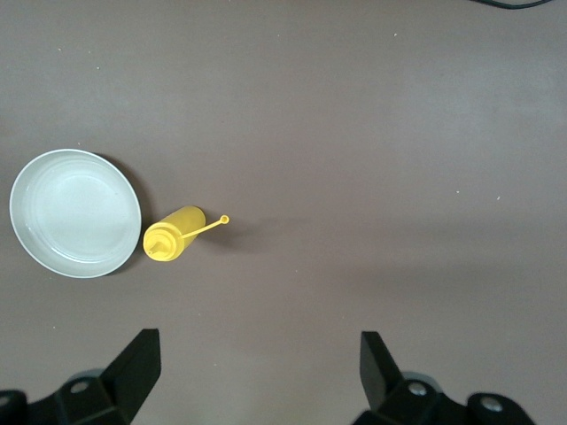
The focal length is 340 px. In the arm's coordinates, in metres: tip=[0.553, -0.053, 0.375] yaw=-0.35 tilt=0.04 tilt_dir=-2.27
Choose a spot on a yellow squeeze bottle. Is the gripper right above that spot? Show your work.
Yellow squeeze bottle: at (168, 236)
Where the gripper would land: (279, 215)
Offset right in the image ≈ -0.126 m
Offset up in the image ≈ -0.001 m
Image right, in the arm's axes = (cos(yaw), sin(yaw)) = (cos(-0.35), sin(-0.35)) = (0.939, -0.343)
Image up, in the arm's axes = (-sin(yaw), cos(yaw)) = (0.343, 0.939)
Move = offset right × image right + offset up × image up = -0.126 × (0.939, -0.343) + (-0.001) × (0.343, 0.939) = (-0.119, 0.042) m
Target = tip + move = (0.553, -0.053) + (-0.119, 0.042) = (0.434, -0.011) m
Length of the move = √((-0.119)² + 0.042²) = 0.126 m
Lined up (within 0.02 m)? 0.126 ≥ 0.02, so no
